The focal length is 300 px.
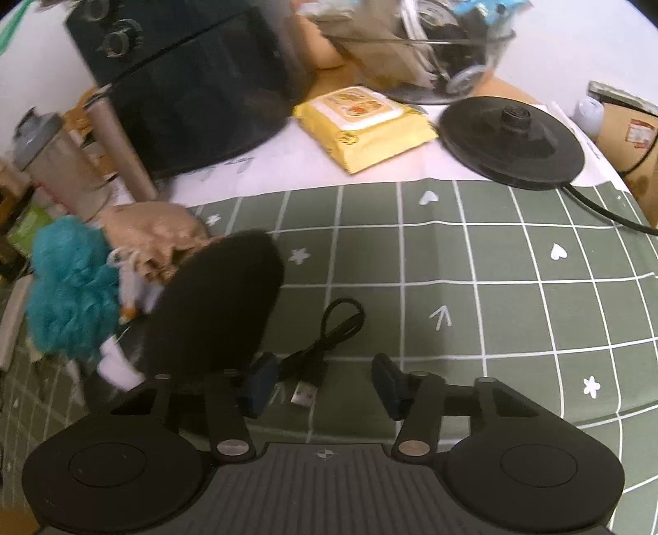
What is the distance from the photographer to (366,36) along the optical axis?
7.98 inches

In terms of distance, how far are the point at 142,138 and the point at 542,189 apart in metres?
0.401

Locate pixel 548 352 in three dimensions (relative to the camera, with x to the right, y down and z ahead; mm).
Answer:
(132, 39, 144)

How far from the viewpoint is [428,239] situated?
20.4 centimetres

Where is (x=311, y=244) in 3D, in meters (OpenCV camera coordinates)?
(-0.010, -0.031, 0.226)

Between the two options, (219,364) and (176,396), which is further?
(219,364)

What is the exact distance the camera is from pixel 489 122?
0.767 ft

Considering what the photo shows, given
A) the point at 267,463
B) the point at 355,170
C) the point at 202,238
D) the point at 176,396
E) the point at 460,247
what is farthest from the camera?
the point at 355,170

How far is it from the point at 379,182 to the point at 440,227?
6.9 cm

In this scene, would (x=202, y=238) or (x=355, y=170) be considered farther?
(x=355, y=170)

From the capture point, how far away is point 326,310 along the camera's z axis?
19.5 centimetres

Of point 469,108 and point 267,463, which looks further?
point 469,108

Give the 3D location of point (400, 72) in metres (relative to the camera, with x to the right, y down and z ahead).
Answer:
(0.076, -0.214, 0.250)

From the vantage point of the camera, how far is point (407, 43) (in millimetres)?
202

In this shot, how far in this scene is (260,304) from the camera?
192 mm

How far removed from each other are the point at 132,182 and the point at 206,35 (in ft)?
0.520

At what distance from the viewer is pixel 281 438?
0.159m

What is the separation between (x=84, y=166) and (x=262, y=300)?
13.65 inches

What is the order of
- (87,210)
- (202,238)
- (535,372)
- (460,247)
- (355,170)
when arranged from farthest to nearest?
(87,210) > (355,170) > (202,238) > (460,247) > (535,372)

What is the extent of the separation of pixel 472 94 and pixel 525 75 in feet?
1.164

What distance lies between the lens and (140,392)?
0.247 feet

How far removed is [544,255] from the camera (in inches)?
6.87

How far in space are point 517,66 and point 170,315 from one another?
0.691m
